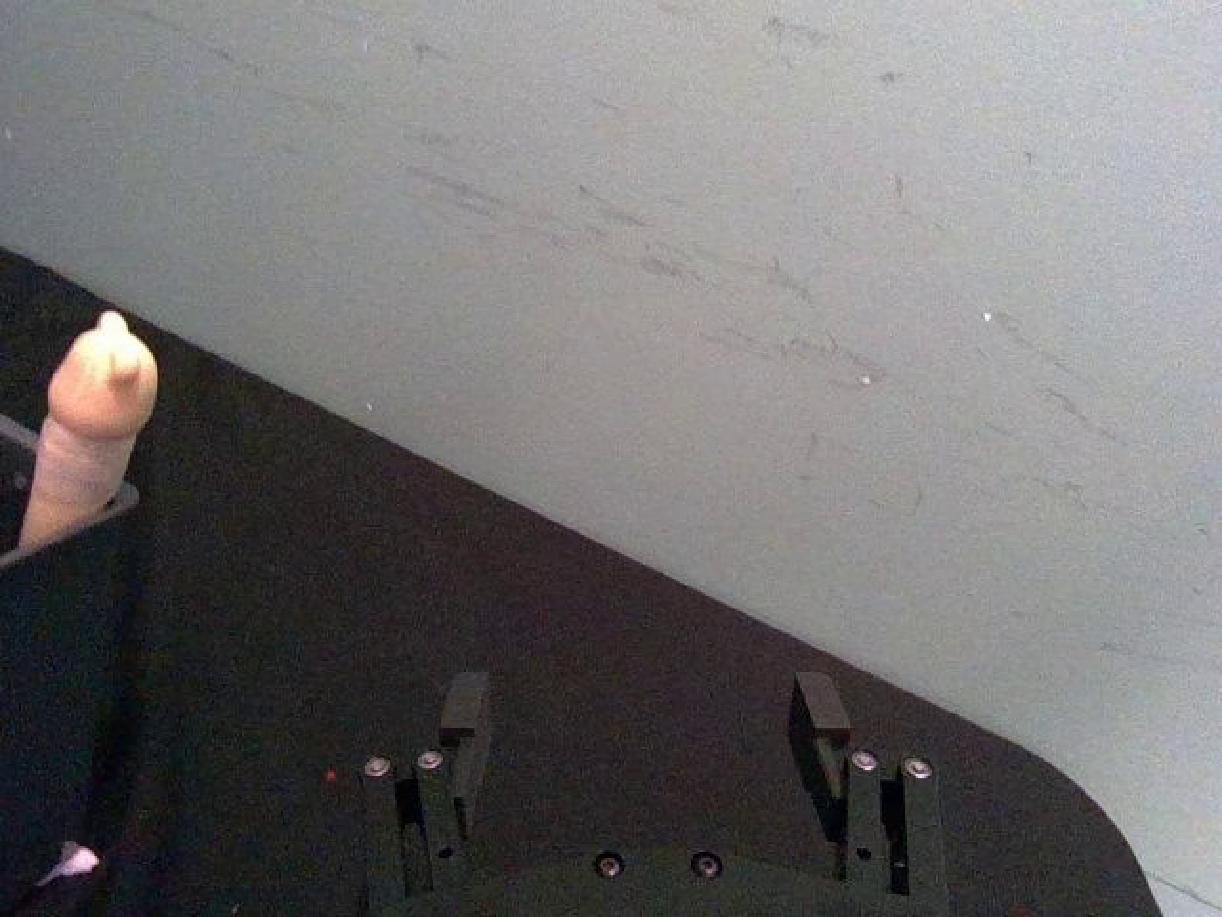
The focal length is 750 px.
Looking at this photo, what's the depth of the handle at (94,432)? Round it. Spell it out.
Answer: six inches
real length of the handle at (94,432)? Round it. Spell it out.
Answer: two inches
